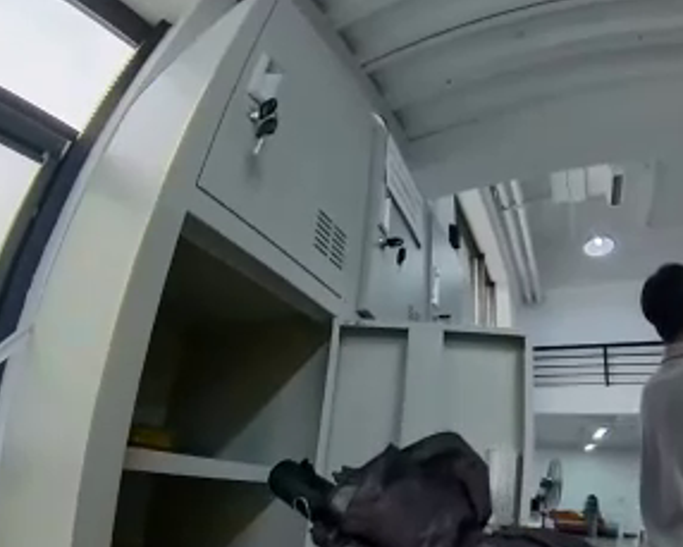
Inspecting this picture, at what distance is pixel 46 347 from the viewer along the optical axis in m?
0.351

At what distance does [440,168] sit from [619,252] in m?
4.964

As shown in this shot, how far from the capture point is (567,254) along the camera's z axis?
5.523m

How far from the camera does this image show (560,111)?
5.040ft

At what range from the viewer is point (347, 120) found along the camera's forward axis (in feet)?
2.080

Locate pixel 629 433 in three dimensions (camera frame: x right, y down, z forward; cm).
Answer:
(406.1, 187.8, 401.8)

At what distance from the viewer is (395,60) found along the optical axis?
1.635 m

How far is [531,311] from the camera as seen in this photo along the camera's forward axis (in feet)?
18.790

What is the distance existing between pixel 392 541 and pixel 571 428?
5.724 metres

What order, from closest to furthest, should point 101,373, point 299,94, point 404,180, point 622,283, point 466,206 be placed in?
1. point 101,373
2. point 299,94
3. point 404,180
4. point 466,206
5. point 622,283

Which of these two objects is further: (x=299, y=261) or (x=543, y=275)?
(x=543, y=275)

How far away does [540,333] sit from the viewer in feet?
18.132

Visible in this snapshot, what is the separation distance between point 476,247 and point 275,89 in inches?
193.96

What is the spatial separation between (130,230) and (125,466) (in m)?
0.211

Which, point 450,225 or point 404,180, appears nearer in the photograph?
point 404,180

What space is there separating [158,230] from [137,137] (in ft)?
0.954

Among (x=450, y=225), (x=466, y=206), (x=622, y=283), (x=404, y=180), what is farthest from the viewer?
(x=622, y=283)

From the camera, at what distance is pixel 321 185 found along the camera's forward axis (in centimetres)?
51.7

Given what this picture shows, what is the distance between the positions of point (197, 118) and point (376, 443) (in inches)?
15.93

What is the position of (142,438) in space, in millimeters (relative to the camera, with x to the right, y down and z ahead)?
(-326, 253, 486)

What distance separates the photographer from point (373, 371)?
0.444 meters

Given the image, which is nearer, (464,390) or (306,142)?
(464,390)

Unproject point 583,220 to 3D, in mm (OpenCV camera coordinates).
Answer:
(3440, -915, 4947)
